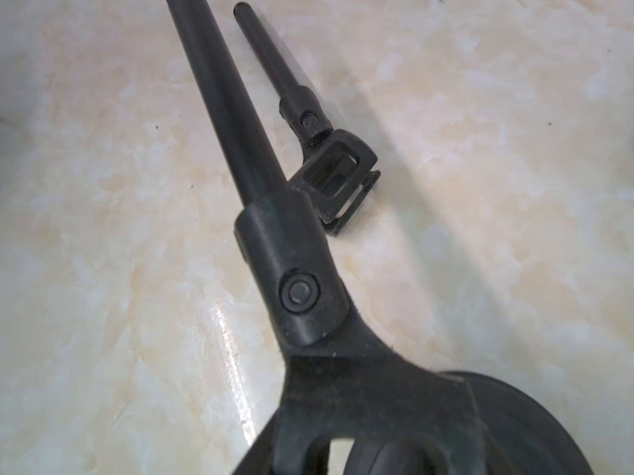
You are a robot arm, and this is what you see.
1. What depth does the camera see the hinge joint at (300,291) at in millimeters?
78 mm.
2. What is the distance between the camera and the spot at (253,323) in millimeters?
198 mm.
3. Is the camera more than 460 mm away from the spot at (605,62)? (yes/no)
No.
4. What's the length of the vector from the spot at (85,82) to the spot at (205,284) in millimeters?
203 mm.
5. What's the front-to-back distance from the spot at (146,435) to the spot at (85,82), relative to the camera in millimeters?
108 mm.
6. Depth difference? the spot at (149,44) vs. the spot at (205,284). Answer in millimeters.
85 mm.
7. What's the z-distance of the spot at (178,113) from the camera in millimeters?
267 mm.
